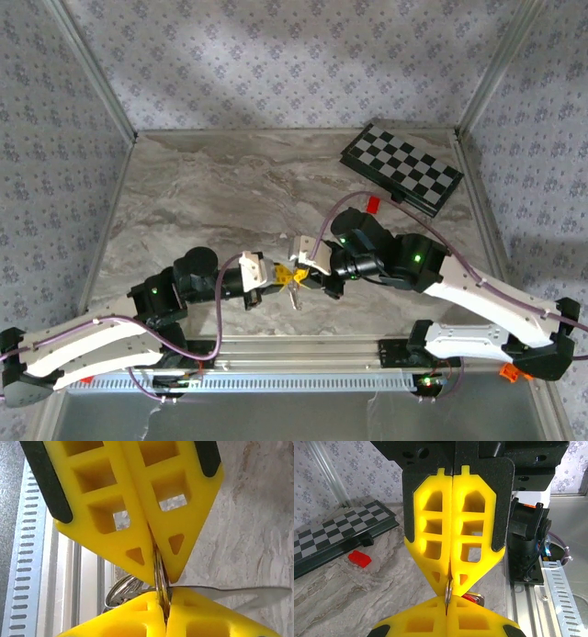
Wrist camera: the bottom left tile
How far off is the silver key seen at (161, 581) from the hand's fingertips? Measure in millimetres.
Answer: 12 millimetres.
